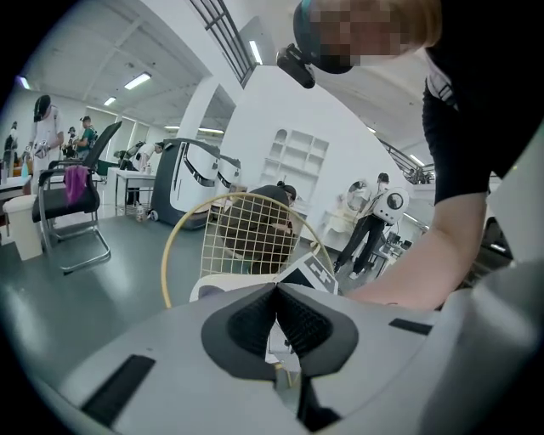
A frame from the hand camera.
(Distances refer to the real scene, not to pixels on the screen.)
> How far do you reckon point (318, 172) is from point (320, 130)? Reply in plain English.
roughly 0.8 m
> Let me know the depth of point (280, 128). Reply in plain English.
I'd estimate 2.1 m.
> distance camera point (365, 177)
Reply in plain English.
Around 2.1 m.
> How far apart are point (332, 157) and point (280, 128) in real space, point to point? Reply in plain English.
It comes to 1.1 m.
> Find the depth of point (262, 161). Reply in plain English.
2.2 m.
> depth from camera for point (272, 135)
Reply in plain English.
Looks like 2.2 m.
